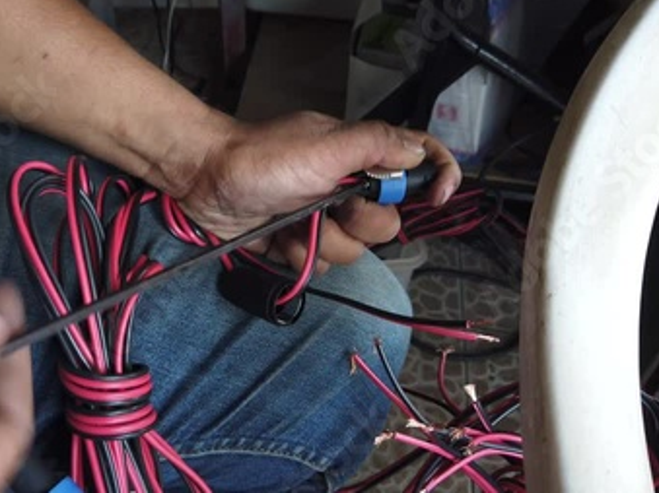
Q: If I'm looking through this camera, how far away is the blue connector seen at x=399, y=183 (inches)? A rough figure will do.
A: Somewhere near 31 in.
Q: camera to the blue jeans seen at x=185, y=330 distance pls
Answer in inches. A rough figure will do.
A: Looks like 32 in.
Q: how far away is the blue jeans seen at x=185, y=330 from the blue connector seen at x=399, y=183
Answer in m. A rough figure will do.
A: Best guess: 0.15 m.
